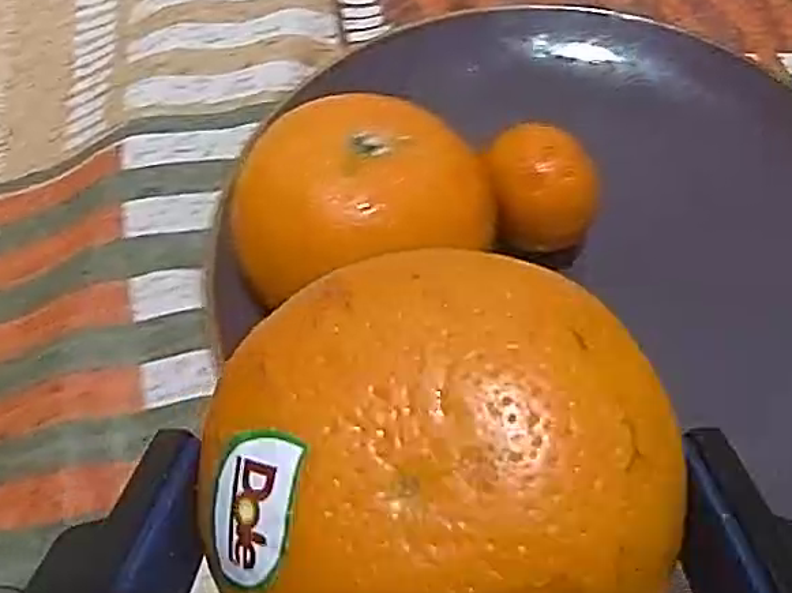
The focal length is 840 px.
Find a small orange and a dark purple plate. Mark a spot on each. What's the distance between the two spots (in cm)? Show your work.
Small orange: pixel (355, 175), depth ≈ 18.8 cm
Dark purple plate: pixel (749, 241), depth ≈ 23.7 cm
Difference in the image plane ≈ 11.1 cm
Depth difference = 23.7 - 18.8 = 4.9 cm
Total distance = √(difference in the image plane² + depth difference²) = √(11.1² + 4.9²) = 12.1 cm
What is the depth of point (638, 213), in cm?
24.3
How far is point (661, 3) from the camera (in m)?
0.310
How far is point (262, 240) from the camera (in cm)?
19.0
